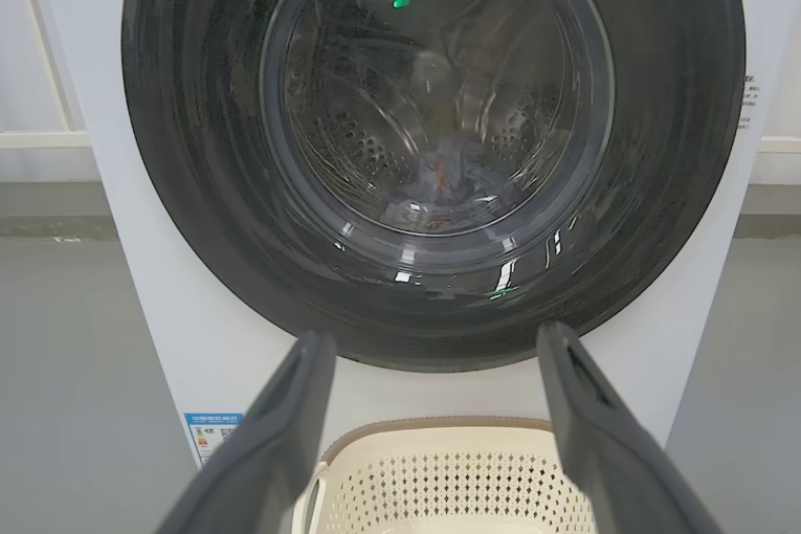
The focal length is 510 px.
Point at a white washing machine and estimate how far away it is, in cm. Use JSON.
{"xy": [407, 73], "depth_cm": 43.5}
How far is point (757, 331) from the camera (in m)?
0.901
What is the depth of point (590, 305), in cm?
46.5
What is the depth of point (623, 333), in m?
0.531
